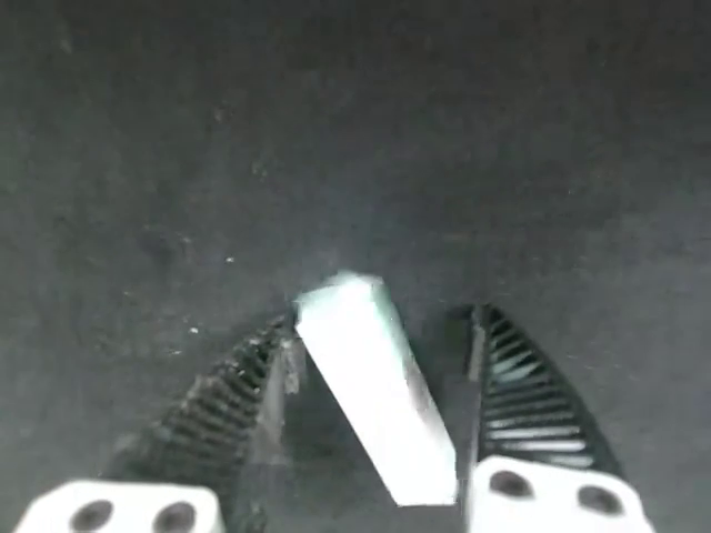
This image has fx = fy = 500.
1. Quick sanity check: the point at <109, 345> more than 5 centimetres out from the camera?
Yes.
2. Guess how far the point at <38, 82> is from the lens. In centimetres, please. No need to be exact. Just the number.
10
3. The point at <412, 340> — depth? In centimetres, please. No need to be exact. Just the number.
13
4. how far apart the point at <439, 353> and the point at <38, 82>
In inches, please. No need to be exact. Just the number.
4
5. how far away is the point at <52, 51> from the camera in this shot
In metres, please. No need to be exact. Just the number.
0.10
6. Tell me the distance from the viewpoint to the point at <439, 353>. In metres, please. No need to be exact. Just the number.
0.13
